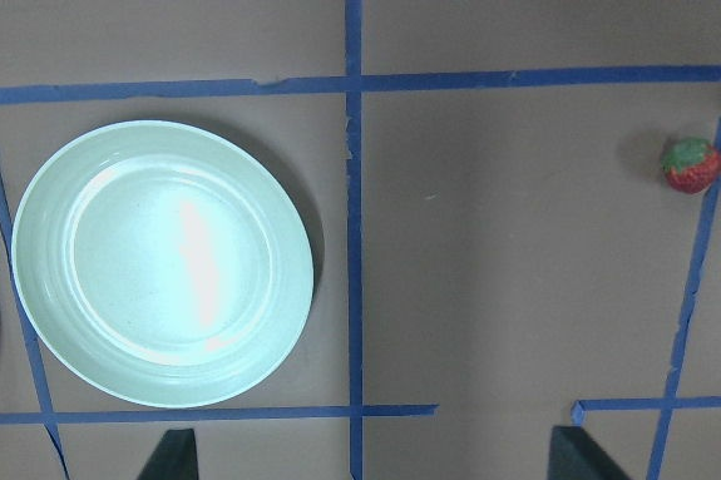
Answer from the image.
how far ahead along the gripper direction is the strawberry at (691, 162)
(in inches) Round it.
Approximately 9 in

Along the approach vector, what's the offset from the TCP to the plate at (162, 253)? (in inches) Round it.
Approximately 10 in

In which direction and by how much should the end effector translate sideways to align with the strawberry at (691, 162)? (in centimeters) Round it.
20 cm right

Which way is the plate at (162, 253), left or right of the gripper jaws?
Left

